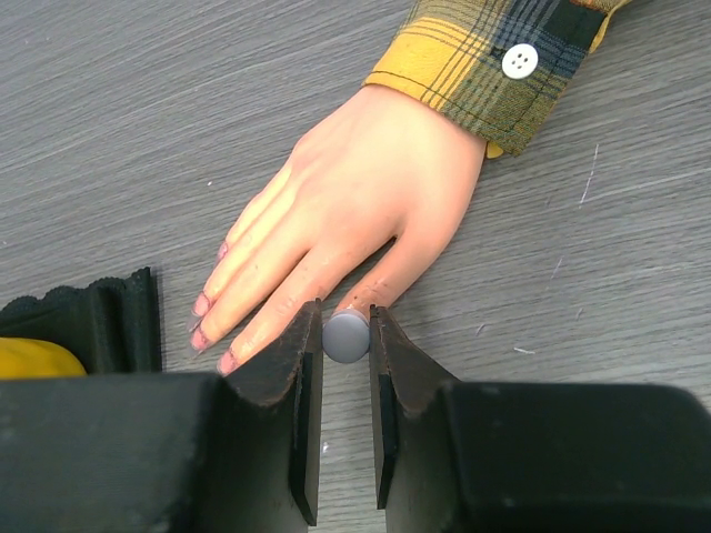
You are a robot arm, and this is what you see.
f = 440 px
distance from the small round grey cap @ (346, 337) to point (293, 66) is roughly 0.176 meters
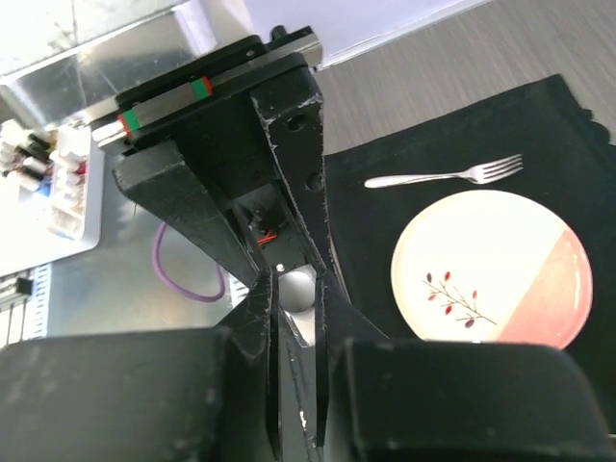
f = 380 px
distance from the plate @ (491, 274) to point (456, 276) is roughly 0.038 meters
